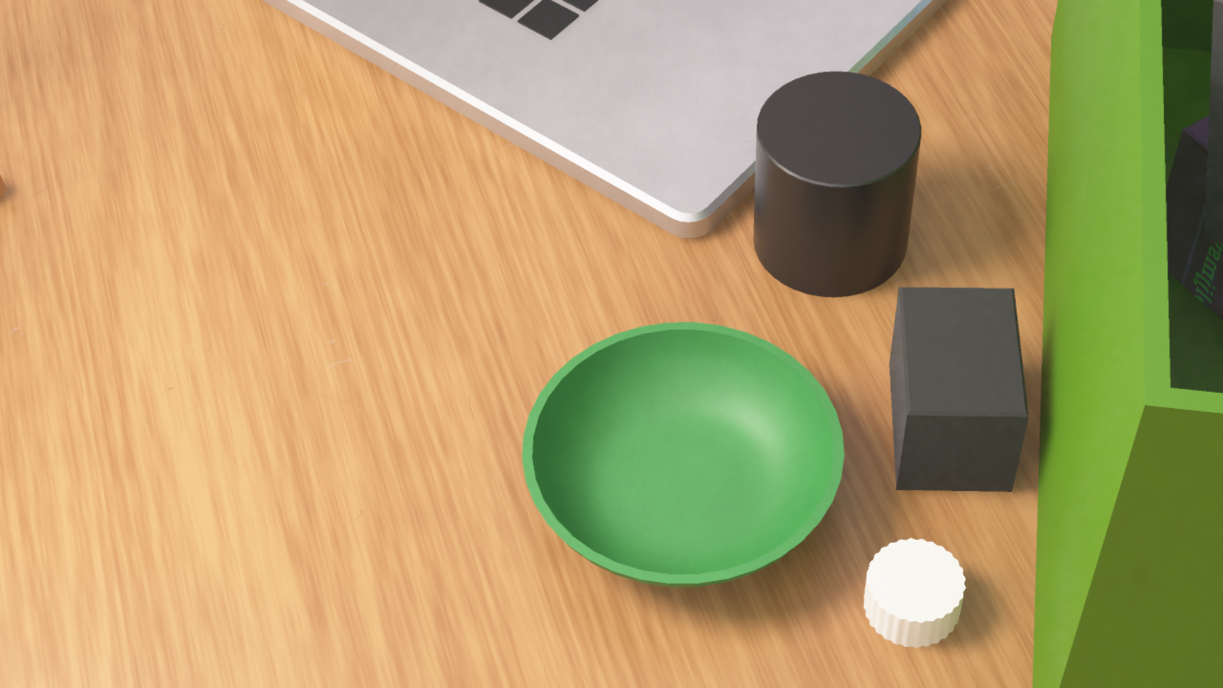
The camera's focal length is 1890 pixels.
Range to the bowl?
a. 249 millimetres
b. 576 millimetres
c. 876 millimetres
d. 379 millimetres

b.

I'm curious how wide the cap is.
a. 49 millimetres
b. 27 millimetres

b.

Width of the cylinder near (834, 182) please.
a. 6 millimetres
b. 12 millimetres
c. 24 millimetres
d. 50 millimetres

d.

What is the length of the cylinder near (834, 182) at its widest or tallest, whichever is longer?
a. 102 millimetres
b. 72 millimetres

b.

